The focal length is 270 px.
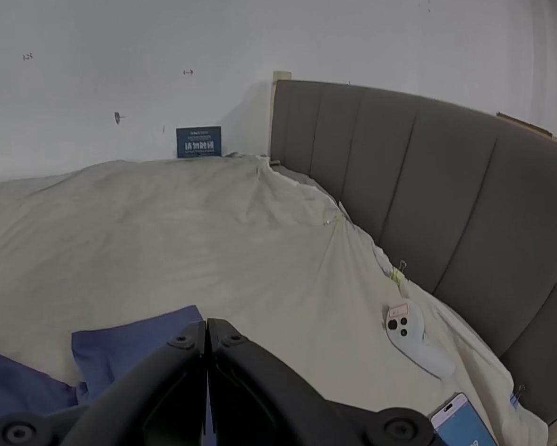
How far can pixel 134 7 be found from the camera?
2.056ft

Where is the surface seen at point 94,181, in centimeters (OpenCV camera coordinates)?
(-54.6, -12.1, 66.6)

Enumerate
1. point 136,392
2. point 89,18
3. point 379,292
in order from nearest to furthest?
point 136,392
point 379,292
point 89,18

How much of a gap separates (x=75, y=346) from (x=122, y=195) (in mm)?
472

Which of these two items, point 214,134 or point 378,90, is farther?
point 214,134

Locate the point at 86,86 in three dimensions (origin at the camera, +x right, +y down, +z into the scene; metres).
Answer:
(-0.651, -0.487, 0.686)

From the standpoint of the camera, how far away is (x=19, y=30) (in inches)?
17.63

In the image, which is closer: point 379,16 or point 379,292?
point 379,292

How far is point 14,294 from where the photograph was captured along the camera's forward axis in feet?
0.890

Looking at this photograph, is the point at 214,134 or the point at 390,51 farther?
the point at 390,51

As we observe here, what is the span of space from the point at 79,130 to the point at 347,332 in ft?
3.359

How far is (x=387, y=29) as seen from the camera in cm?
107.6

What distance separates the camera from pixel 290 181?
73.0 cm

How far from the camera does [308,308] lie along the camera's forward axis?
37.5 cm

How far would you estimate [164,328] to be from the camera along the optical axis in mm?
302

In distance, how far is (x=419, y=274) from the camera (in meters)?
0.437

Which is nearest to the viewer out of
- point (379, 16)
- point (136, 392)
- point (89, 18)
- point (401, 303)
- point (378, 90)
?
point (136, 392)

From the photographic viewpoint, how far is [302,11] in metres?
0.884

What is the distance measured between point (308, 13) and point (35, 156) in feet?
4.107

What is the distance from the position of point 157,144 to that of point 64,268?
2.245ft

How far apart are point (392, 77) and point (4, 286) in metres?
1.673

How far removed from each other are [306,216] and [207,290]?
0.291m

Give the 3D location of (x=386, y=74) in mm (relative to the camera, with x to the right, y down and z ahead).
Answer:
(593, -731, 1194)
